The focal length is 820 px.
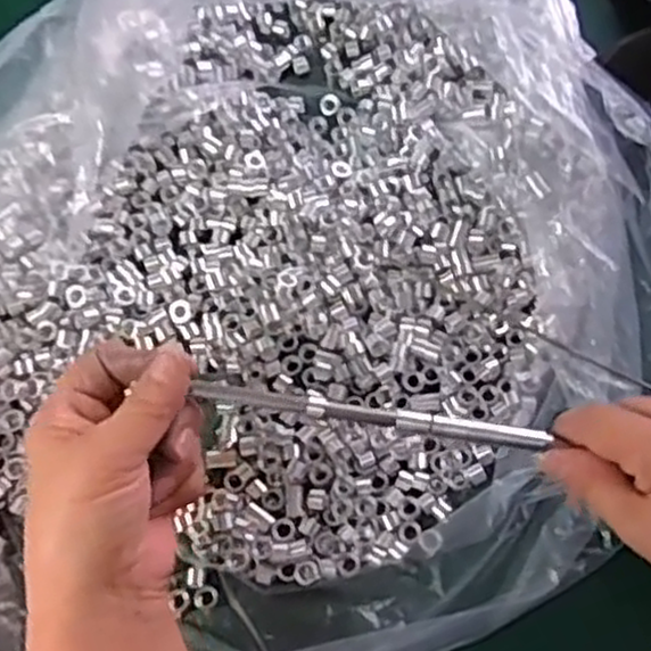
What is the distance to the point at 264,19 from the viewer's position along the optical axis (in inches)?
22.68

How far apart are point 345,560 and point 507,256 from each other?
19.5cm

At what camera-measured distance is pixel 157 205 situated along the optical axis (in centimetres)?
53.5

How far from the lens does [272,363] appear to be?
0.487 metres

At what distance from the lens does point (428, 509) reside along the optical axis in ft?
1.452

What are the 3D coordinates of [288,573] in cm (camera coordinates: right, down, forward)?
(-1.7, 13.2, 44.5)

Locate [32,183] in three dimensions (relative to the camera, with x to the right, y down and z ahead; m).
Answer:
(-0.167, -0.082, 0.525)

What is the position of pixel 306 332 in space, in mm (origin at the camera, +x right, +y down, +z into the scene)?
(-8, 5, 489)

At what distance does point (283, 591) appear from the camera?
0.444 m

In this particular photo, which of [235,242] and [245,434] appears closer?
[245,434]

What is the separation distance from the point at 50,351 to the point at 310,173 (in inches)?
7.12

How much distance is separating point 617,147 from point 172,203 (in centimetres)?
27.1

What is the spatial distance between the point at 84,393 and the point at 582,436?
0.764ft

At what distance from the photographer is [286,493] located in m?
0.458

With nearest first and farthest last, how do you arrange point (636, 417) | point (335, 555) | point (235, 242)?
point (636, 417), point (335, 555), point (235, 242)

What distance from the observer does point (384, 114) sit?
52.2 cm

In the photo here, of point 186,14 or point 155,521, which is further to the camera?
point 186,14

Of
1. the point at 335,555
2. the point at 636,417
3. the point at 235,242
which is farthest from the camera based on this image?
the point at 235,242

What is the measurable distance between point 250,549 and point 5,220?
0.782 ft

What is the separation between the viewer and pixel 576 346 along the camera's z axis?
0.450 meters

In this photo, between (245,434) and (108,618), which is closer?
(108,618)

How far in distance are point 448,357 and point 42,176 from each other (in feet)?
0.864

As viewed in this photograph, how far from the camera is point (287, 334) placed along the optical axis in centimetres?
49.0
